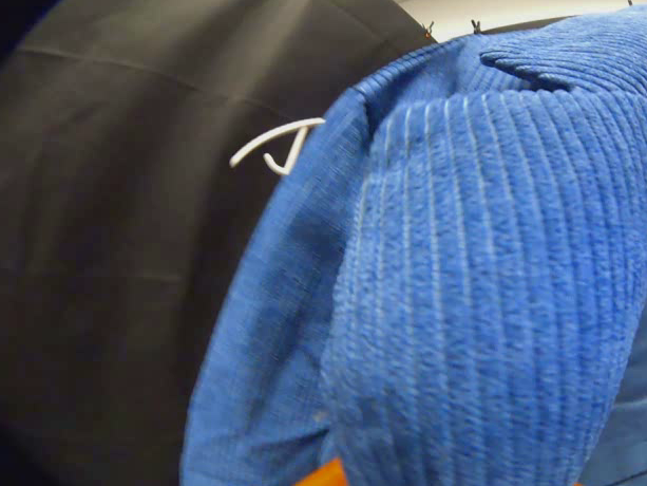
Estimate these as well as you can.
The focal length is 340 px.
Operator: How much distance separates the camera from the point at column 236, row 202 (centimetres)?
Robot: The depth is 60cm.
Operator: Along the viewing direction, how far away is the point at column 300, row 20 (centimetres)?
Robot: Somewhere near 62cm.
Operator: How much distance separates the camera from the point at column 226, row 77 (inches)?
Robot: It's roughly 22in from the lens.
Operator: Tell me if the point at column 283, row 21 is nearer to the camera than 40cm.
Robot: No
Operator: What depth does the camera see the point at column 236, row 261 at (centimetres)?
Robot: I'd estimate 60cm.
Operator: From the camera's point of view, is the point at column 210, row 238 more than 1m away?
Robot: No
